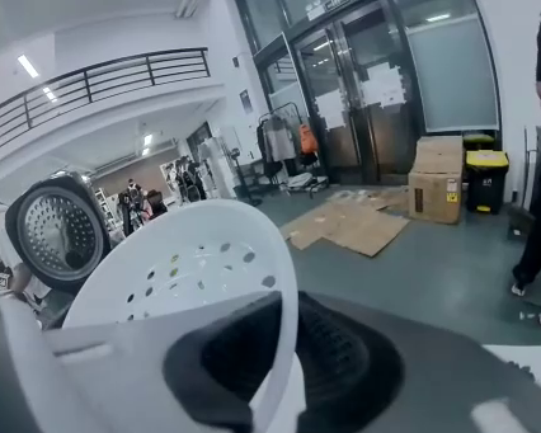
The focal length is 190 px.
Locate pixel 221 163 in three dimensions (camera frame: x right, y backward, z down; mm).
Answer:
(-1250, -4691, -1330)

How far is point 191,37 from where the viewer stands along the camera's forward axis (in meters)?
3.36

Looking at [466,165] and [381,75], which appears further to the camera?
[381,75]

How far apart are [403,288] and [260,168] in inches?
137.80

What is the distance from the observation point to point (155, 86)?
3.02 m

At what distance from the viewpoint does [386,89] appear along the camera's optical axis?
1868mm

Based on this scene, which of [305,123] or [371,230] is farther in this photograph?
[305,123]

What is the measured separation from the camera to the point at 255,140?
3.88m

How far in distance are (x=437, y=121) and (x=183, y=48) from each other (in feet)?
16.87

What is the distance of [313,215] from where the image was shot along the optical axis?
250.0 cm

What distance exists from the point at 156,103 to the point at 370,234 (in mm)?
4295

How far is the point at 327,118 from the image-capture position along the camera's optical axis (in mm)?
2758

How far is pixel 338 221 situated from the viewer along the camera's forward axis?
2144mm

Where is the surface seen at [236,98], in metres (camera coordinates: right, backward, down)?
(-0.773, -3.695, -2.528)

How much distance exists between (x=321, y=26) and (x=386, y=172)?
7.811 ft

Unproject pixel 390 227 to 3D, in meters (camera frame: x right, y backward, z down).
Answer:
(1.179, -1.683, 0.130)

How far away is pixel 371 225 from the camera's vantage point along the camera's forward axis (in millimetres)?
1849

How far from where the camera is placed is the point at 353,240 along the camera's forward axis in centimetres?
174.2

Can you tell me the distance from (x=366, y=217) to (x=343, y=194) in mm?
854

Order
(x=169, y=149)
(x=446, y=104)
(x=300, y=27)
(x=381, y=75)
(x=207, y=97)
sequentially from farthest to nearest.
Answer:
1. (x=169, y=149)
2. (x=207, y=97)
3. (x=300, y=27)
4. (x=381, y=75)
5. (x=446, y=104)

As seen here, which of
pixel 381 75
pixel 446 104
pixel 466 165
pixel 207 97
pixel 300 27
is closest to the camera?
pixel 466 165

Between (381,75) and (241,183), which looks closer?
(381,75)

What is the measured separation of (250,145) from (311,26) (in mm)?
2624
